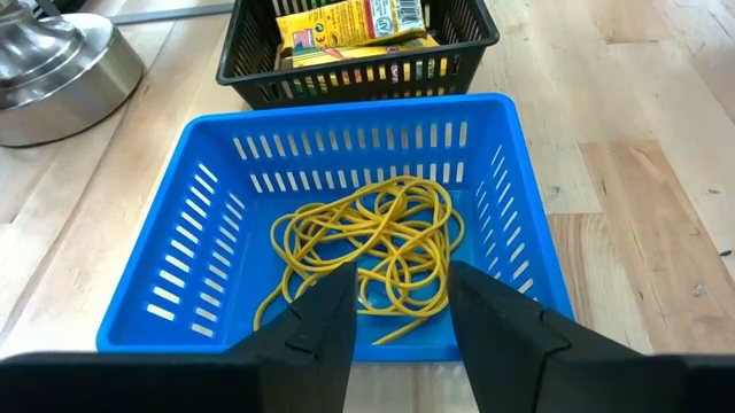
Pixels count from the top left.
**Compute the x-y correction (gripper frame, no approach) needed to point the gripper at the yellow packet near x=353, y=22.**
0.022 metres to the left; 0.087 metres up

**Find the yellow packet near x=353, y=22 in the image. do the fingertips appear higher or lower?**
lower

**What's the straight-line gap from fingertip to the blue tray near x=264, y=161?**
0.117 metres

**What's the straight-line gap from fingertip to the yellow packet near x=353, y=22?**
0.183 metres

